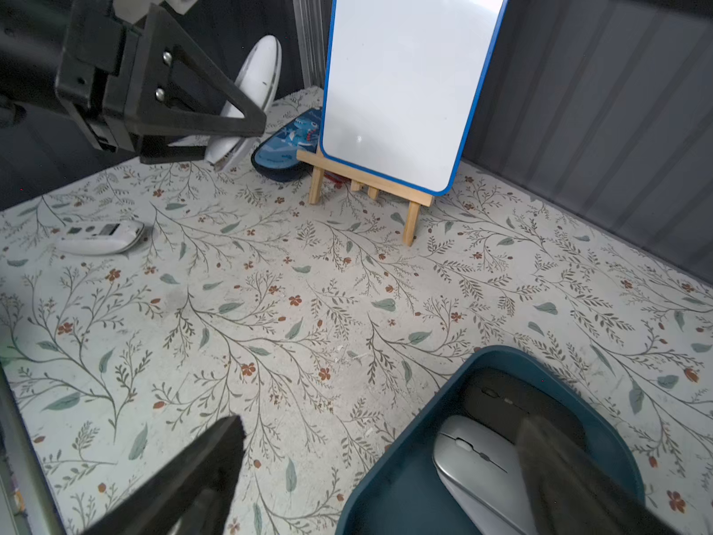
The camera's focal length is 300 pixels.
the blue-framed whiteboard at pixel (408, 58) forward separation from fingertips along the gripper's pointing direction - 14.7 inches.
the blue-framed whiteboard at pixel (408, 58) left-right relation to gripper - Right.
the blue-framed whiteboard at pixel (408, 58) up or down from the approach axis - Up.
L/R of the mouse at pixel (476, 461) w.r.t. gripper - Right.
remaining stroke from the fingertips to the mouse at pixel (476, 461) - 3.9 inches.
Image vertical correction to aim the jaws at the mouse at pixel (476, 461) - Down.
